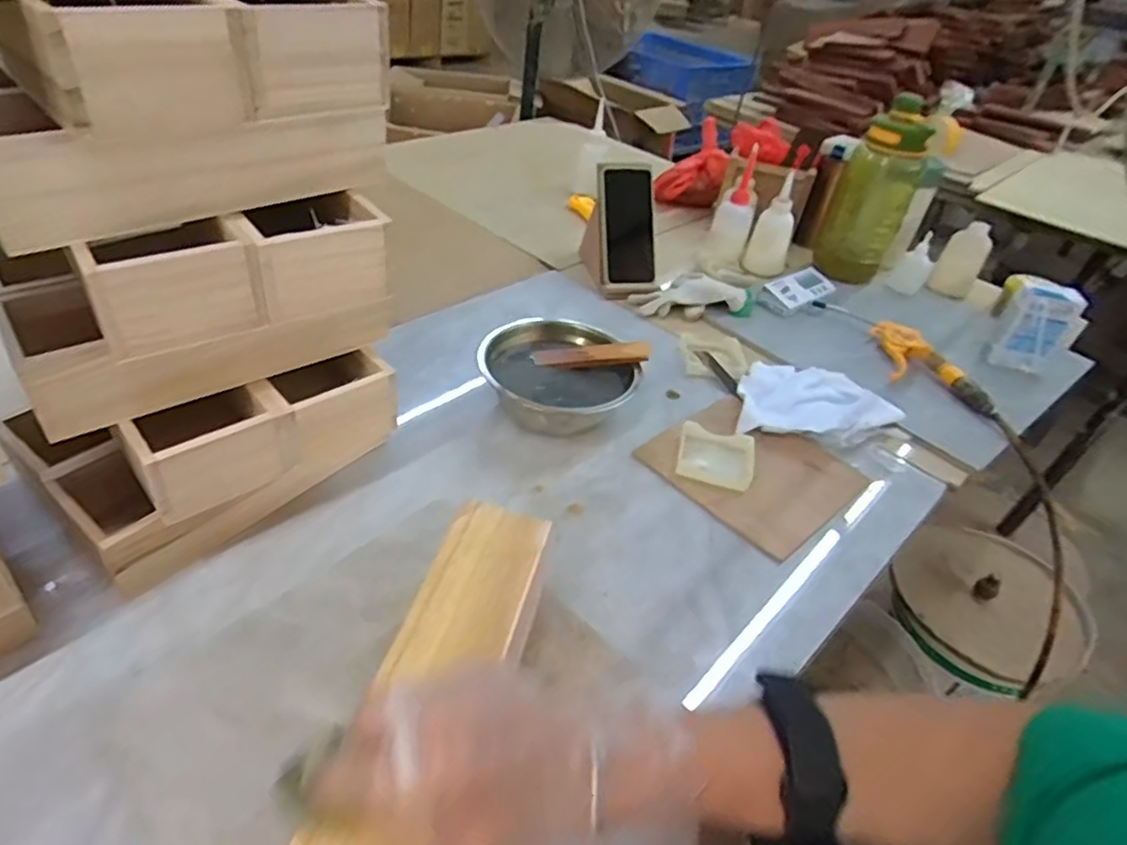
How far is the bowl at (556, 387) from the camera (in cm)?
73.3
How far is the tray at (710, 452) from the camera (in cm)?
69.3
